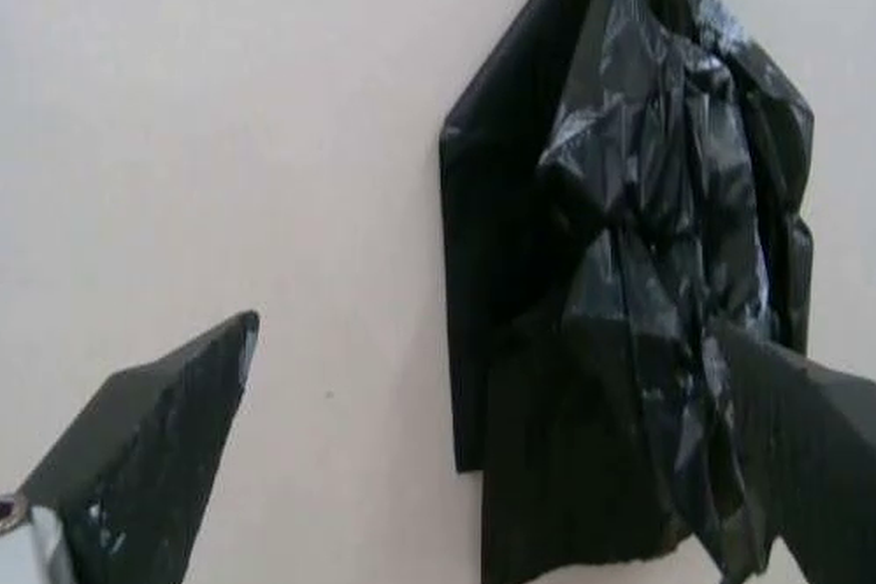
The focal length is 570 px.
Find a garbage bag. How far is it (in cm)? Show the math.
Location: (624, 149)
Opposite edges: (446, 269), (810, 269)
Size in the image = 810 - 446 = 364 px
Actual size ≈ 26.5 cm
Distance = focal length · actual size / size in the image = 570 · 26.5 / 364 = 41.5 cm
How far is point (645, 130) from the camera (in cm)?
38.0
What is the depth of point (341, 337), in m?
0.48
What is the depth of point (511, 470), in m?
0.51
